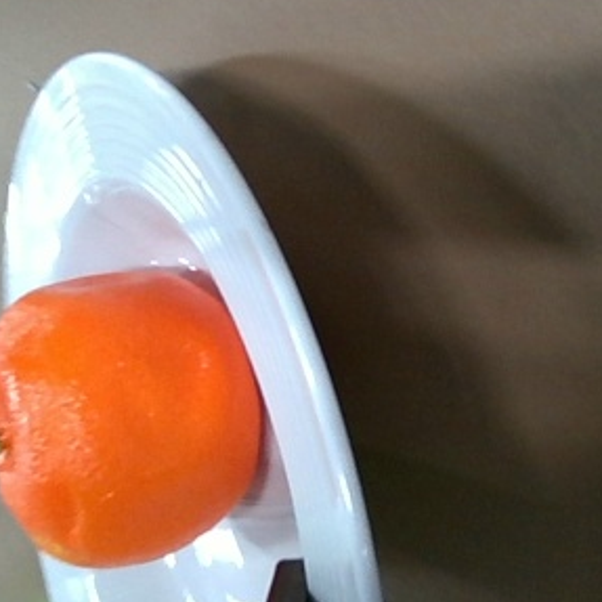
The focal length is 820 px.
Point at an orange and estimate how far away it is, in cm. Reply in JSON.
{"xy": [120, 393], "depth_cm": 16.3}
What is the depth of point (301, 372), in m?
0.129
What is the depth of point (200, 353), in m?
0.174
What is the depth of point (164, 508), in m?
0.167
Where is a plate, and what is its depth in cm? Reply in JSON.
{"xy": [124, 183], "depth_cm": 17.5}
